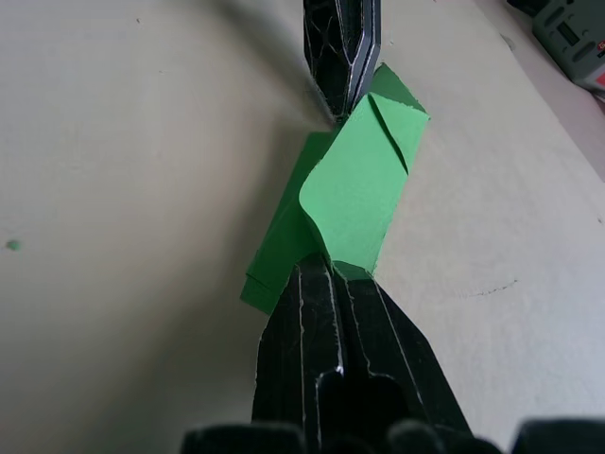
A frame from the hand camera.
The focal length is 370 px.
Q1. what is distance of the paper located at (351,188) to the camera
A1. Along the camera's viewing axis, the paper located at (351,188) is 0.12 metres out.

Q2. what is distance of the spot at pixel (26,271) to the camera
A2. Along the camera's viewing axis, the spot at pixel (26,271) is 0.07 metres out.

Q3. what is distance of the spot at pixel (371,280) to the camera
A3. Along the camera's viewing axis, the spot at pixel (371,280) is 0.08 metres out.

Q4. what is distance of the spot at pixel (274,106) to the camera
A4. Along the camera's viewing axis, the spot at pixel (274,106) is 0.14 metres out.

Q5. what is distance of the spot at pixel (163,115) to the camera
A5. Along the camera's viewing axis, the spot at pixel (163,115) is 0.11 metres out.

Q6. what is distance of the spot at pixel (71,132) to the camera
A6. Along the camera's viewing axis, the spot at pixel (71,132) is 0.09 metres out.

